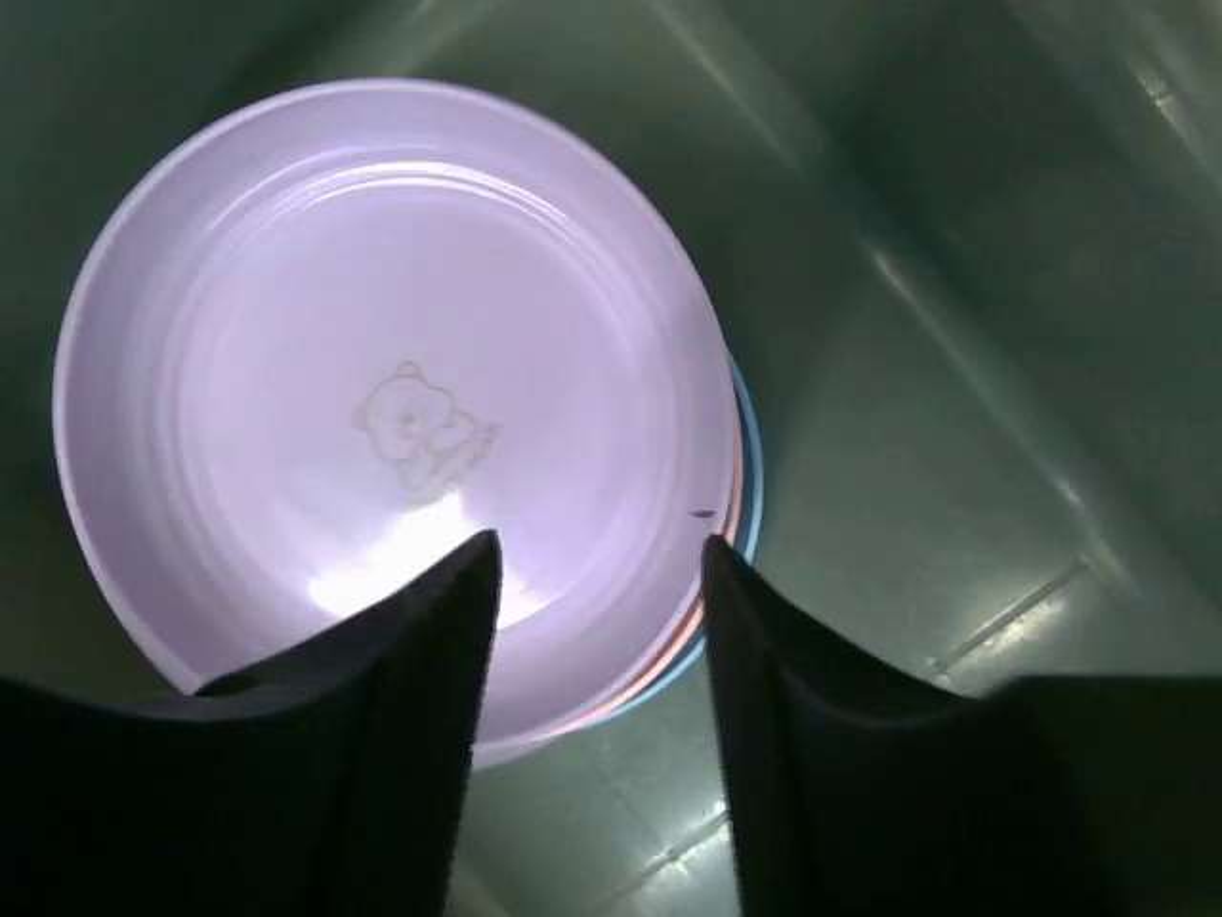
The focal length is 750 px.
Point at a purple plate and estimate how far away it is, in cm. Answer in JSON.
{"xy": [384, 323], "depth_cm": 24.5}
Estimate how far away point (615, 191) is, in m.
0.206
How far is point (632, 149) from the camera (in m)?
0.278
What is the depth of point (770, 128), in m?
0.269
